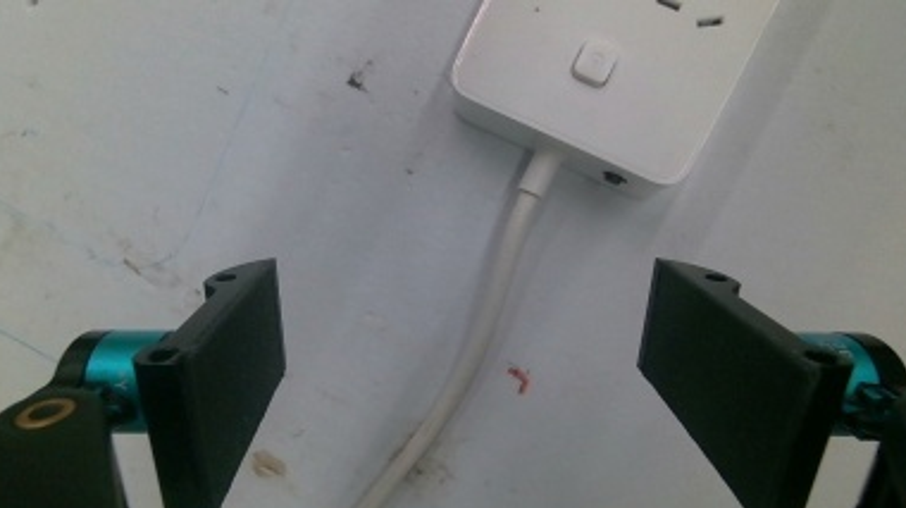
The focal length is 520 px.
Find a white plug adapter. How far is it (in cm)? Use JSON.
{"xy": [594, 77], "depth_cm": 16.7}
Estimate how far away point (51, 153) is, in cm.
23.1
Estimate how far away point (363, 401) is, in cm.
21.5
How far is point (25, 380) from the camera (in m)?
0.237
